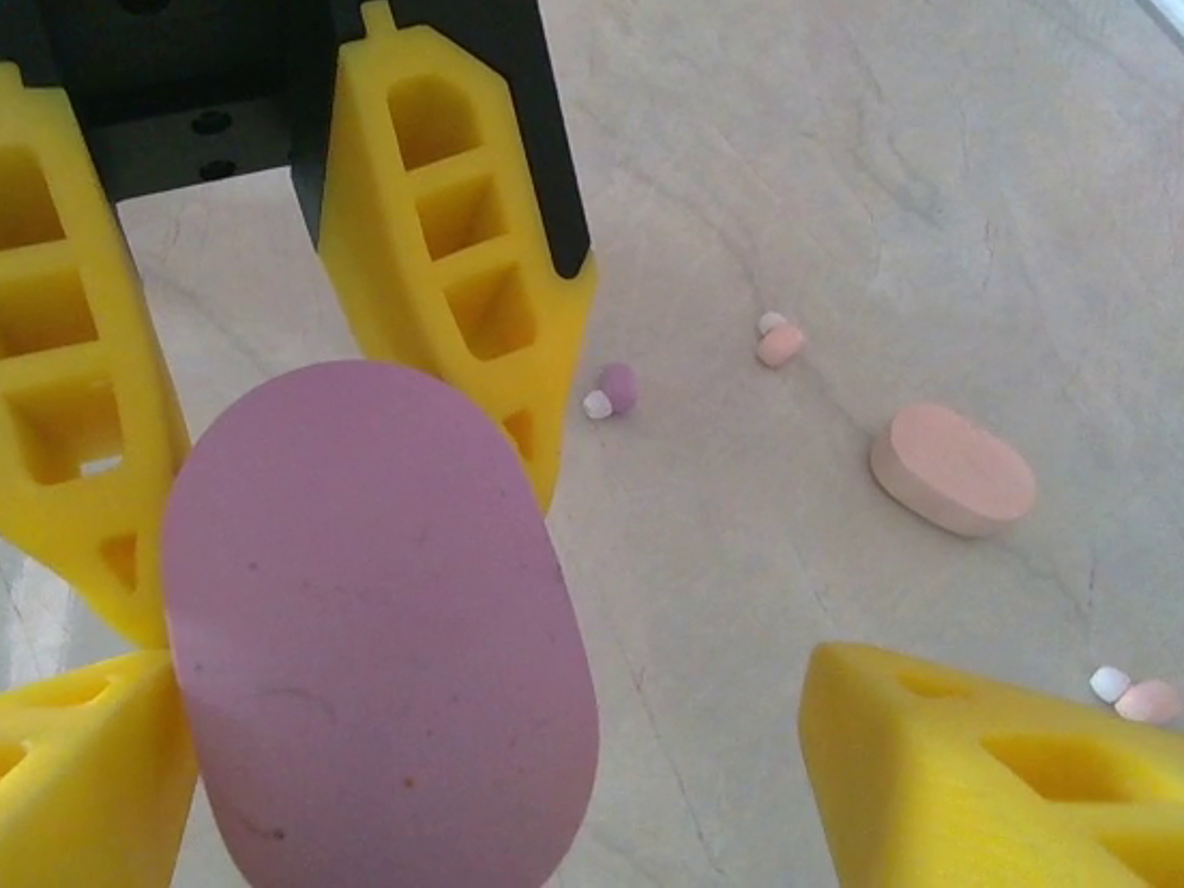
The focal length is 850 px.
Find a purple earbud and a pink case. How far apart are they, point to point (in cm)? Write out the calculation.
Purple earbud: pixel (612, 389), depth ≈ 35.4 cm
Pink case: pixel (951, 470), depth ≈ 32.8 cm
Gap across the image ≈ 13.3 cm
Depth gap = 35.4 - 32.8 = 2.6 cm
Total distance = √(gap across the image² + depth gap²) = √(13.3² + 2.6²) = 13.6 cm
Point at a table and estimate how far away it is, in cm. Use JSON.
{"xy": [822, 97], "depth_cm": 48.5}
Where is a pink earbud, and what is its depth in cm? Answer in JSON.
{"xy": [779, 342], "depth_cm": 36.9}
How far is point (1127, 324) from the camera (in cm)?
40.9
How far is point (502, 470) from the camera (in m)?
0.091
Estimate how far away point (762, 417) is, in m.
0.362
